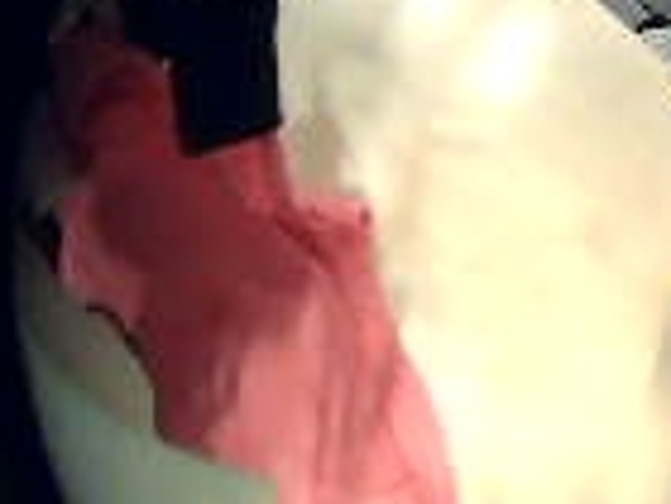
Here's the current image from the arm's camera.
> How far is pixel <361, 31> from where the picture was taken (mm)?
about 161 mm
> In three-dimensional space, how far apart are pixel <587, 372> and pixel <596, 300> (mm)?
about 39 mm
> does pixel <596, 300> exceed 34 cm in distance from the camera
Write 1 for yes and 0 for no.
0
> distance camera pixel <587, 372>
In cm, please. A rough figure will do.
about 15 cm
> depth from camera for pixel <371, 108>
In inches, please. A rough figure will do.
about 6 in
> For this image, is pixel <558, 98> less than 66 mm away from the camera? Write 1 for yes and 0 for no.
0
